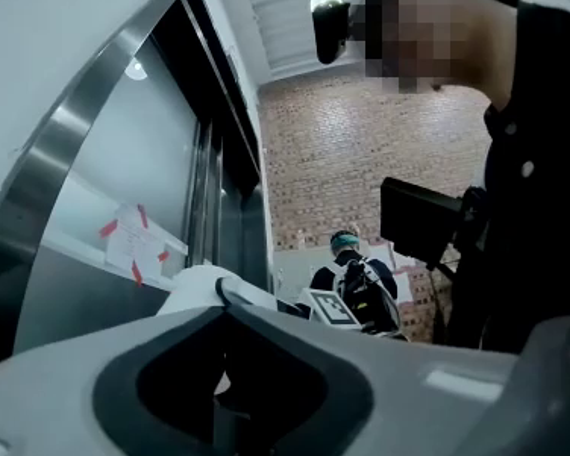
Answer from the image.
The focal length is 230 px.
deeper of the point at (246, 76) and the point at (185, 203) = the point at (246, 76)
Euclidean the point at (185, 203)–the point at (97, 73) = 2.9 ft
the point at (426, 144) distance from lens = 10.4 ft
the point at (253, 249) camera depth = 7.3 ft
